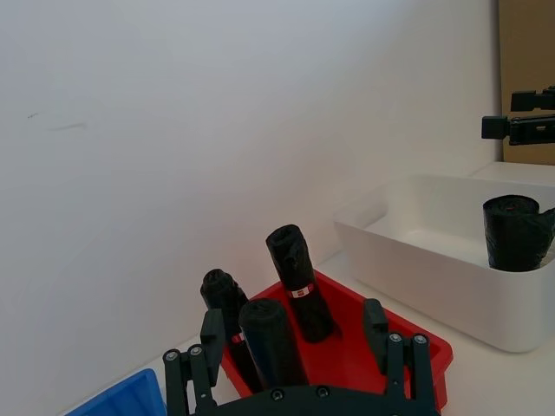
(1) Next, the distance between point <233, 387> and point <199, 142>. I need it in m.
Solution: About 0.329 meters
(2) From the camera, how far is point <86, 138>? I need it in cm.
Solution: About 42.0 centimeters
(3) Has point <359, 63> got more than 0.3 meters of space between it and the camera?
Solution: Yes
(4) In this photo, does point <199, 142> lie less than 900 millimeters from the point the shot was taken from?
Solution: Yes
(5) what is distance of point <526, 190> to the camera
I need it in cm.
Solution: About 45.2 centimeters
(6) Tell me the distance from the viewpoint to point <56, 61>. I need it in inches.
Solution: About 15.5 inches
